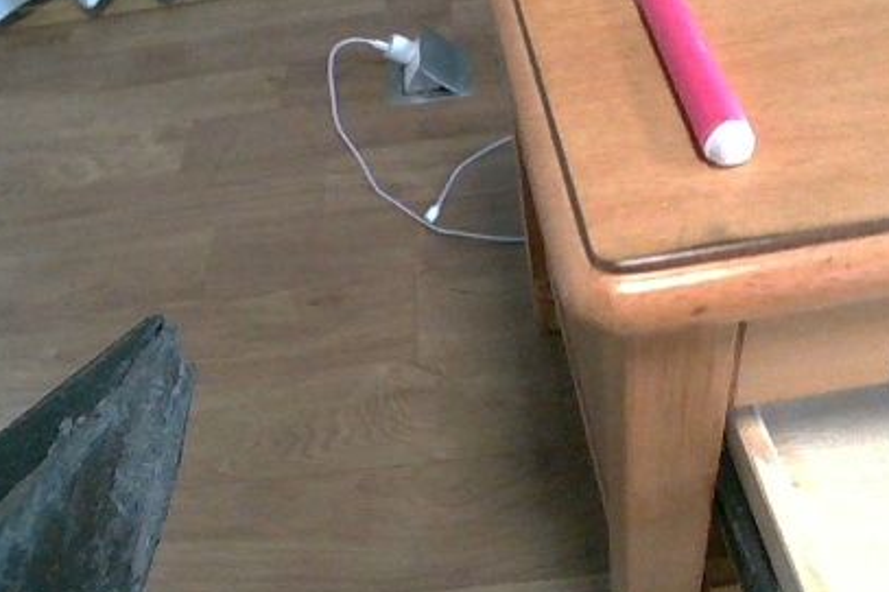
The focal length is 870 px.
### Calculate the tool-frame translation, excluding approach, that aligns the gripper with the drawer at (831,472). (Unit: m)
0.174m to the right / 0.256m down

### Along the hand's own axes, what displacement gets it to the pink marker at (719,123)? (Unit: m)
0.078m to the right / 0.053m down / 0.169m forward

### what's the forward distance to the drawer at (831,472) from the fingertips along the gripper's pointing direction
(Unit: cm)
20.7cm

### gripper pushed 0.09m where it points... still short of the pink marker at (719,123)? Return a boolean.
true

